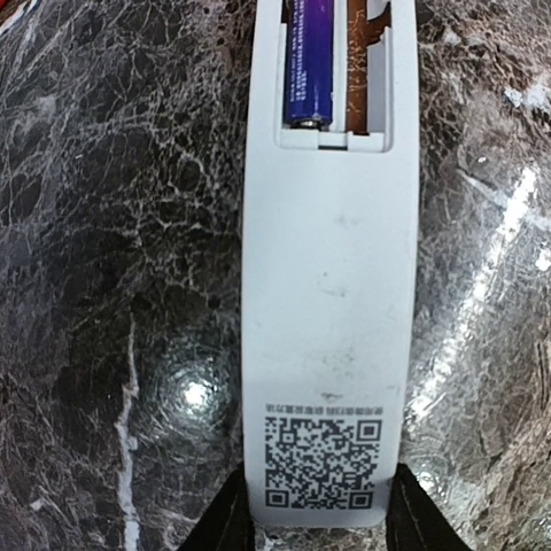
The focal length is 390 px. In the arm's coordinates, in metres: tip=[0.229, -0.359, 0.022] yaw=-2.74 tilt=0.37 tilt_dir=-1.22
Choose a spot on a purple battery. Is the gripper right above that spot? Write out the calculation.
Purple battery: pixel (310, 91)
Going straight down, the gripper lands at: (321, 485)
Error right in the image ~ -0.001 m
Error up in the image ~ 0.093 m
Image right, in the arm's axes = (cos(yaw), sin(yaw)) = (cos(-2.74), sin(-2.74)) = (-0.920, -0.391)
Image up, in the arm's axes = (-sin(yaw), cos(yaw)) = (0.391, -0.920)
Move = error right * image right + error up * image up = -0.001 * (-0.920, -0.391) + 0.093 * (0.391, -0.920) = (0.037, -0.085) m
Goal = tip + move = (0.229, -0.359) + (0.037, -0.085) = (0.266, -0.444) m
Distance to move = sqrt(0.037**2 + (-0.085)**2) = 0.093 m
Lined up (within 0.02 m)? 0.093 >= 0.02, so no
